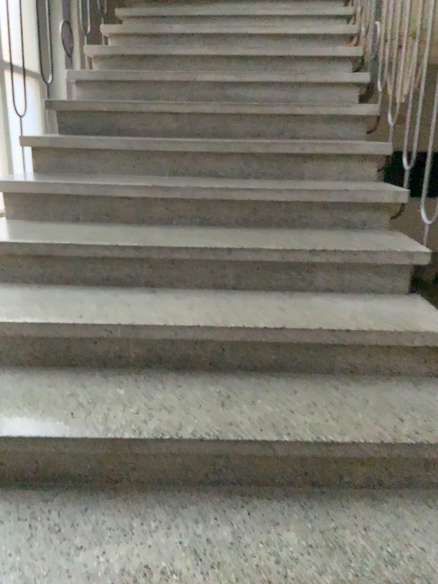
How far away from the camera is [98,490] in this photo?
3.94 ft

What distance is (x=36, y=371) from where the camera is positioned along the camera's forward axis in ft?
4.69

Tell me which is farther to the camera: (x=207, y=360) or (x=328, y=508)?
(x=207, y=360)

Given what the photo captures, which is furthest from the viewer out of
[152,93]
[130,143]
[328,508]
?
[152,93]

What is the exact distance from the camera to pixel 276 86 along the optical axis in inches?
103

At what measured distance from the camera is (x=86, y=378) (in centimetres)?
140

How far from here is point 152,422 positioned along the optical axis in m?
1.20

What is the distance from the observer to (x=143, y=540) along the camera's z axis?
1048 mm

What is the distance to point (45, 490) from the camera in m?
1.19

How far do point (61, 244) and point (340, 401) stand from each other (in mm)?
1026

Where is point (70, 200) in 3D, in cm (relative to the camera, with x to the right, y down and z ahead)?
(-59, -34, 195)

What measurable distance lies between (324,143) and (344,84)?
2.18 ft

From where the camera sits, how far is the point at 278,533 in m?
1.08

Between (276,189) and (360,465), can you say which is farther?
(276,189)

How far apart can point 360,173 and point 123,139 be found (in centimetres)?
108

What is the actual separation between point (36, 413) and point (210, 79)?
2112 millimetres

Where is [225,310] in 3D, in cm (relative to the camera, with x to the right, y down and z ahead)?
(2, 8, 150)

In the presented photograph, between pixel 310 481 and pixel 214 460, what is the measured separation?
25cm

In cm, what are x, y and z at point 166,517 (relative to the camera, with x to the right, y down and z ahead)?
(-12, 53, 111)

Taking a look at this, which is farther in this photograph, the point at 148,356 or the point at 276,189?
the point at 276,189

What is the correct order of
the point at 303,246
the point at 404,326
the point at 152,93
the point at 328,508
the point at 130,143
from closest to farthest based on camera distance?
the point at 328,508 → the point at 404,326 → the point at 303,246 → the point at 130,143 → the point at 152,93

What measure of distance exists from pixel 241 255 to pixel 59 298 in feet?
2.02

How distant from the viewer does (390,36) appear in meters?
2.23
